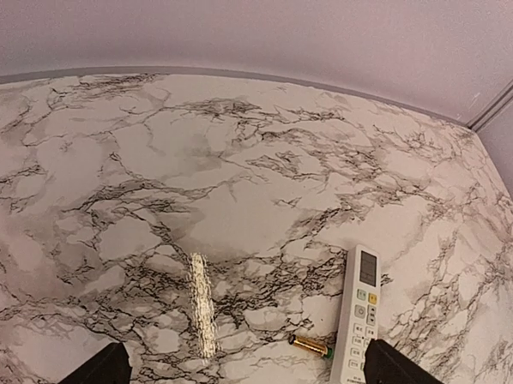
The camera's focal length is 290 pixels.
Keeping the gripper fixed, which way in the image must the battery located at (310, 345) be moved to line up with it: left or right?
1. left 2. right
1. left
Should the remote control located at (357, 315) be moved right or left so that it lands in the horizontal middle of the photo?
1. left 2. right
1. left
